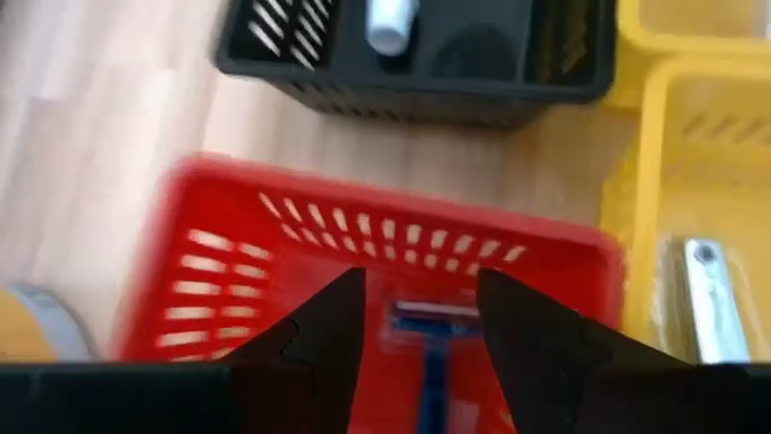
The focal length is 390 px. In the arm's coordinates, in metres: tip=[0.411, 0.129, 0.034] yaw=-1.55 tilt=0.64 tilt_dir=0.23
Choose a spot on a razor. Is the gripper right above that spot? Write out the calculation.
Razor: pixel (429, 350)
Spot straight below the gripper: (431, 299)
Offset right in the picture ≈ -0.001 m
Offset up in the picture ≈ -0.018 m
Picture right, in the arm's axes = (cos(yaw), sin(yaw)) = (cos(-1.55), sin(-1.55)) = (0.021, -1.000)
Picture up, in the arm's axes = (-sin(yaw), cos(yaw)) = (1.000, 0.021)
Move = offset right * picture right + offset up * picture up = -0.001 * (0.021, -1.000) + (-0.018) * (1.000, 0.021) = (-0.018, 0.001) m
New position = tip + move = (0.411, 0.129) + (-0.018, 0.001) = (0.393, 0.130) m
Length of the move = sqrt((-0.018)^2 + 0.001^2) = 0.018 m
Lined up (within 0.02 m)? 0.018 < 0.02, so yes
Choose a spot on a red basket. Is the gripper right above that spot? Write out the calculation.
Red basket: pixel (309, 268)
Spot straight below the gripper: (431, 299)
Offset right in the picture ≈ -0.047 m
Offset up in the picture ≈ 0.012 m
Picture right, in the arm's axes = (cos(yaw), sin(yaw)) = (cos(-1.55), sin(-1.55)) = (0.021, -1.000)
Picture up, in the arm's axes = (-sin(yaw), cos(yaw)) = (1.000, 0.021)
Move = offset right * picture right + offset up * picture up = -0.047 * (0.021, -1.000) + 0.012 * (1.000, 0.021) = (0.011, 0.047) m
New position = tip + move = (0.411, 0.129) + (0.011, 0.047) = (0.422, 0.176) m
Length of the move = sqrt(0.011^2 + 0.047^2) = 0.048 m
Lined up (within 0.02 m)? 0.048 >= 0.02, so no
